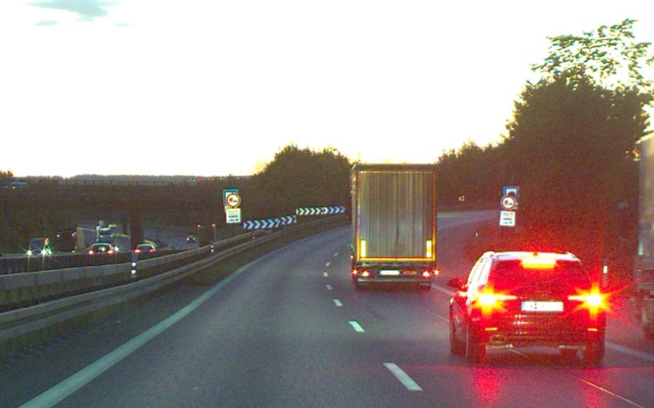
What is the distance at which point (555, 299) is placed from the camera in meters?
29.9

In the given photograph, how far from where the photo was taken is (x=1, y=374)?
89.8ft

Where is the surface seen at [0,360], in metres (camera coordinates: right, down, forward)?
(-3.83, 1.83, 28.70)

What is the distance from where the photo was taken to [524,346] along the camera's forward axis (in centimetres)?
3017

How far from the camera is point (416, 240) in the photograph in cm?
7591

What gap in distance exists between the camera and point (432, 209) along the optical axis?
7587cm

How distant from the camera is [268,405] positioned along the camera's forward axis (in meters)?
22.8

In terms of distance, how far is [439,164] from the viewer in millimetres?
75684

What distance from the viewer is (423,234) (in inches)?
2988

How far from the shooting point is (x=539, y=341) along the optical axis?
30135mm
